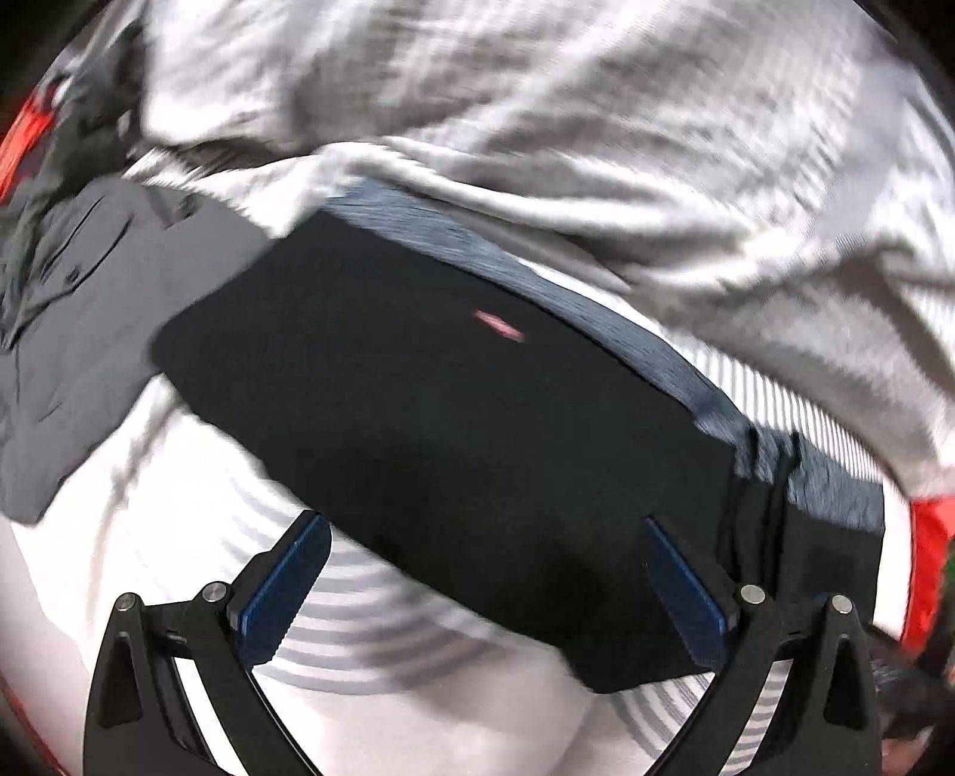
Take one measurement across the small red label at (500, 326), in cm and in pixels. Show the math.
True size ~ 3.4 cm
Edge pixels: (475, 311), (523, 341)
Size in pixels = sqrt((523 - 475)**2 + (341 - 311)**2) = 57 px
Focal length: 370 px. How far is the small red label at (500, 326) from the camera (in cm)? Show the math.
Distance = focal length * true size / size in pixels = 370 * 3.4 / 57 = 22.1 cm
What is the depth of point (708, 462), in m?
0.206
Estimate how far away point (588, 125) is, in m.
0.179
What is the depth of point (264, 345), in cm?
18.2
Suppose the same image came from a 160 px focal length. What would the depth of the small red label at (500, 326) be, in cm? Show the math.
Distance = focal length * true size / size in pixels = 160 * 3.4 / 57 = 9.5 cm
